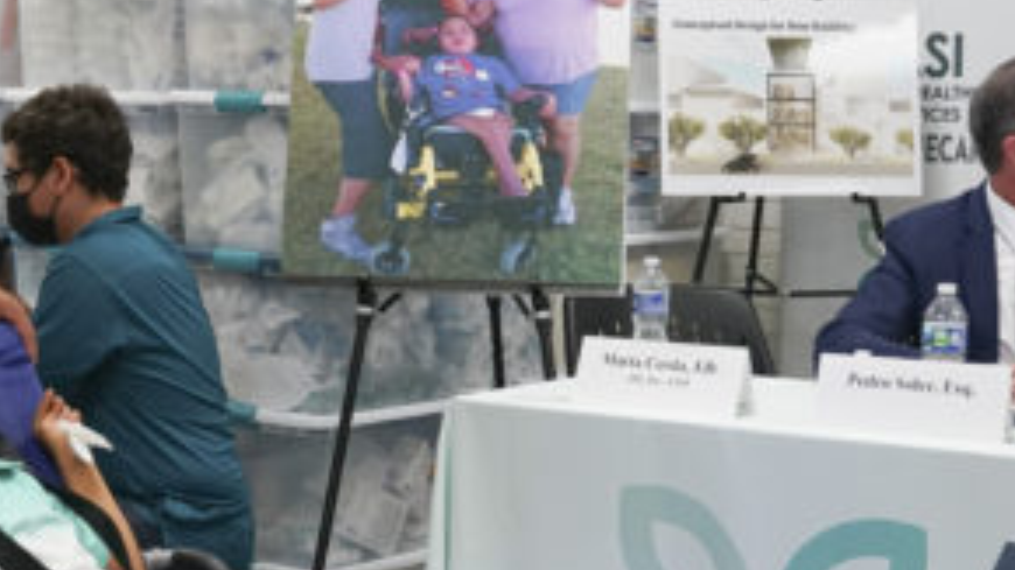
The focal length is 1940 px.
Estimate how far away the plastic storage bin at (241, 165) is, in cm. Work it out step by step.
Opposite edges: (233, 94), (233, 252)
True size ≈ 34.1 cm
Size in pixels = 252 − 94 = 158 px
Distance from the camera = focal length × true size ÷ size in pixels = 1940 × 34.1 ÷ 158 = 418.7 cm
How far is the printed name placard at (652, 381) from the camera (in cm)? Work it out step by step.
Opposite edges: (575, 368), (750, 385)
True size ≈ 27.8 cm
Size in pixels = √((750 − 575)² + (385 − 368)²) = 176 px
Distance from the camera = focal length × true size ÷ size in pixels = 1940 × 27.8 ÷ 176 = 306.4 cm
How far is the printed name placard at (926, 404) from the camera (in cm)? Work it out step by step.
Opposite edges: (815, 388), (1013, 405)
True size ≈ 29.0 cm
Size in pixels = √((1013 − 815)² + (405 − 388)²) = 199 px
Distance from the camera = focal length × true size ÷ size in pixels = 1940 × 29.0 ÷ 199 = 282.7 cm
